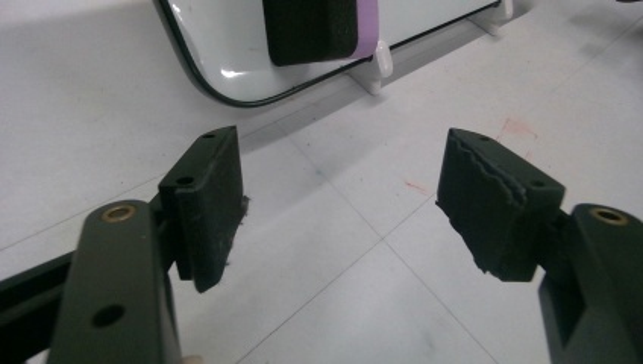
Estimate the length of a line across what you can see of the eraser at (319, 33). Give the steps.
Actual span ≈ 5.2 cm
Edges: (267, 33), (378, 33)
Span in the image = 378 − 267 = 111 px
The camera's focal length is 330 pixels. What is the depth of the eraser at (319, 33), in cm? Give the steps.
Distance = focal length × actual span / span in the image = 330 × 5.2 / 111 = 15.5 cm
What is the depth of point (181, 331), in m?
0.13
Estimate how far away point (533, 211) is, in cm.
7.7
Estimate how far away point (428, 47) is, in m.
0.28
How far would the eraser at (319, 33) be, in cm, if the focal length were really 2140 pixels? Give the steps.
Distance = focal length × actual span / span in the image = 2140 × 5.2 / 111 = 100.3 cm
